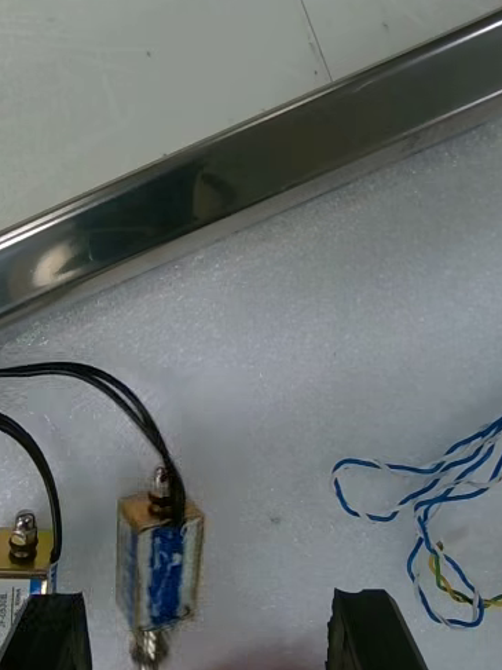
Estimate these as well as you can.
**Question:** Could you estimate how far the metal tray at (238, 185) is from the camera?
A: 14cm B: 24cm C: 8cm D: 5cm
**Answer:** C: 8cm

**Question:** Compute the depth of the point at (237, 7) in camera coordinates.
A: 16cm B: 7cm C: 11cm
**Answer:** C: 11cm

**Question:** Determine the distance from the point at (10, 599) to the metal tray at (238, 185).
A: 10cm B: 16cm
**Answer:** A: 10cm

**Question:** What distance separates the point at (234, 28) from the camera?
A: 5cm B: 11cm C: 7cm D: 15cm
**Answer:** B: 11cm

**Question:** How far away does the point at (176, 297) sit from the point where this was shot?
A: 20cm B: 12cm C: 7cm
**Answer:** B: 12cm

**Question:** The point at (8, 571) is it farther from camera than the point at (299, 567)?
A: Yes B: No
**Answer:** B: No

**Question:** Find the depth of the point at (10, 599).
A: 11cm B: 6cm C: 2cm D: 3cm
**Answer:** A: 11cm

**Question:** Distance of the point at (234, 28) relative to the point at (8, 571)?
A: 25cm B: 12cm C: 53cm
**Answer:** B: 12cm

